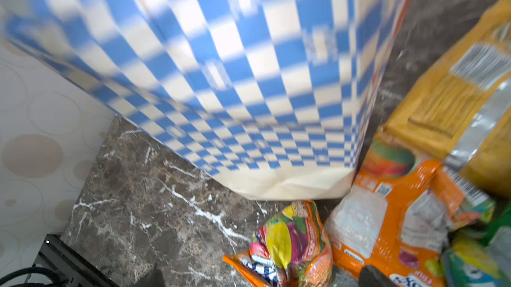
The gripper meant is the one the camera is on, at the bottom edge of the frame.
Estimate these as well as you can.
To grab the green packet at (497, 283), do I steer left or right?
Answer:
To center on the green packet at (497, 283), the arm must translate right.
To grab the fruit-print packet at (286, 264), do I steer left or right?
Answer:
To center on the fruit-print packet at (286, 264), the arm must translate right.
Moving forward 7.8 cm along where it's aimed, does the hand stay short of the green packet at (497, 283)?
Answer:
no
How far should I advance the hand so its fingertips are level with the fruit-print packet at (286, 264)?
Answer:
The fingertips would draw level with the fruit-print packet at (286, 264) after a forward move of 7.8 cm.
